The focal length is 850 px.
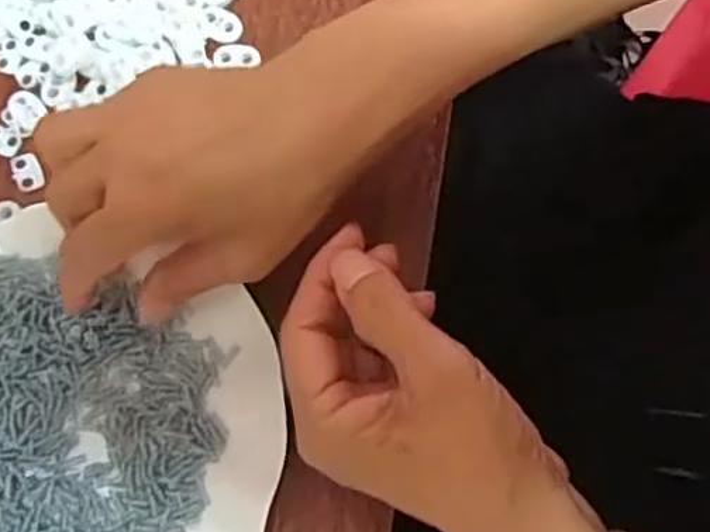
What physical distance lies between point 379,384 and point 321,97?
112 mm

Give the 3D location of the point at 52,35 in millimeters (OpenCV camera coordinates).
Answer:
(-147, -112, 405)

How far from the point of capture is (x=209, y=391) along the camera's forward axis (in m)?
0.364

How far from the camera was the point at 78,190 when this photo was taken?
0.315 metres

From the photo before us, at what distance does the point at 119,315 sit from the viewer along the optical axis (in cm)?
37.0

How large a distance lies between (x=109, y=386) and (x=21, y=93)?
0.491 feet

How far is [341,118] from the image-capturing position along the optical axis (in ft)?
0.997

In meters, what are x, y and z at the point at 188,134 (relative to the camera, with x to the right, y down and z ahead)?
(-0.059, -0.047, 0.296)

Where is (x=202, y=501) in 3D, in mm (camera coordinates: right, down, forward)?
(-64, 98, 353)

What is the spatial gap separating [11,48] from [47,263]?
118 millimetres

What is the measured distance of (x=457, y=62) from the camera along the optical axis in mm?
321

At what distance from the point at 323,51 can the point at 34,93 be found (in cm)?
17.0

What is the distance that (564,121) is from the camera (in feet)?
1.739

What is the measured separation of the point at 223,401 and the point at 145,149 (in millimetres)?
121

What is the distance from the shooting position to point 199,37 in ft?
1.313

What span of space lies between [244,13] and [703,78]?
0.888 ft

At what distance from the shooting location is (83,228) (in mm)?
298

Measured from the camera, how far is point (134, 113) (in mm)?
306
